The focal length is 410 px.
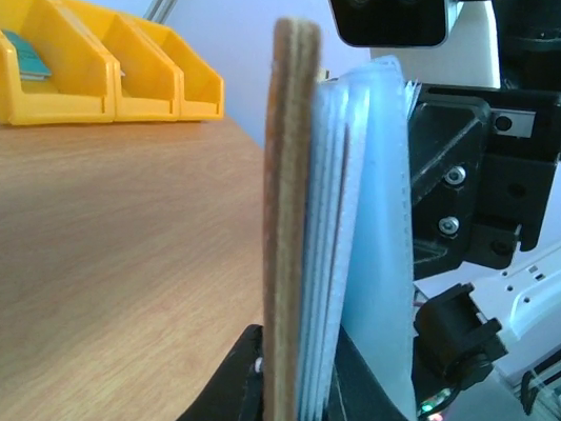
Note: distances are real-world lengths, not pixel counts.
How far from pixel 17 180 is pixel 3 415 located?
0.673ft

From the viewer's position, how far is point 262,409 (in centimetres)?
6.4

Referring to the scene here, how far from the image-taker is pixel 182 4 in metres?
0.836

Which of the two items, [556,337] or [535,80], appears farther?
[556,337]

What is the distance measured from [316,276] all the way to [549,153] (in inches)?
4.95

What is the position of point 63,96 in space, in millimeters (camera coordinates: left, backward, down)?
(222, -421, -117)

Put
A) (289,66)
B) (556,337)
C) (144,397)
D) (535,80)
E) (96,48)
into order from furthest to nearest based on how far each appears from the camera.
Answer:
1. (556,337)
2. (96,48)
3. (144,397)
4. (535,80)
5. (289,66)

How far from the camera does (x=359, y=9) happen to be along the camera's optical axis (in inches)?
5.52

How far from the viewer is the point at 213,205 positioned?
1.776ft

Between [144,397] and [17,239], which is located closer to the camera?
[144,397]

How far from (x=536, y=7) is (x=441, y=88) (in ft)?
0.266

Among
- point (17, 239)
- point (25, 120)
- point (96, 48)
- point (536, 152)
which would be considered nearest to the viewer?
point (536, 152)

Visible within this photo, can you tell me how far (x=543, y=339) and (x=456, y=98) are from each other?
736mm

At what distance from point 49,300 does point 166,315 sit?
0.312ft

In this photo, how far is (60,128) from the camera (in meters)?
0.454

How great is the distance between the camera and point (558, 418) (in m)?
0.758

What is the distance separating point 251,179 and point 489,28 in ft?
1.765

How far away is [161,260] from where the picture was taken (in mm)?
411

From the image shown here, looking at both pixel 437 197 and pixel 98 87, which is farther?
pixel 98 87

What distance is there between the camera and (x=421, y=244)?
15.6 centimetres

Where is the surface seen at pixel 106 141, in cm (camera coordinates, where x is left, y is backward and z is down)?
(20.7, -49.2, -8.2)

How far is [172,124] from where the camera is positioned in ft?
2.054

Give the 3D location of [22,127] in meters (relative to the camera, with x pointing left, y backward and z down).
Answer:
(0.261, -0.418, -0.084)
